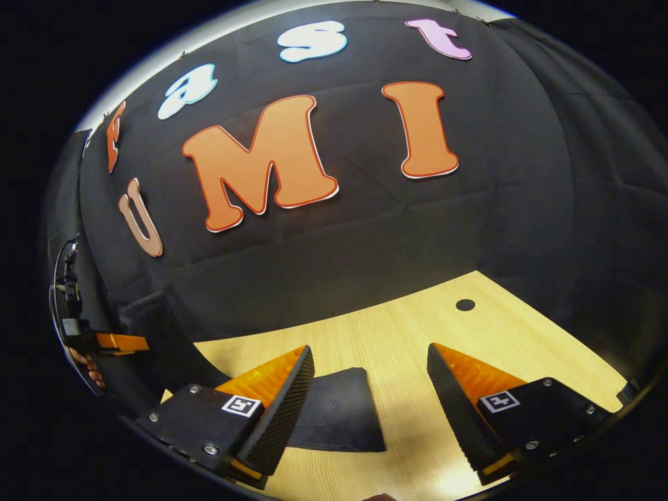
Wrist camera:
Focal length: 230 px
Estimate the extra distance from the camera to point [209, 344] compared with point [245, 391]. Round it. Roughly 0.58 m.
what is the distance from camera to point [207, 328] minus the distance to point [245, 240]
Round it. Roughly 0.13 m.
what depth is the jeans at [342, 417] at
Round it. Roughly 0.29 m.
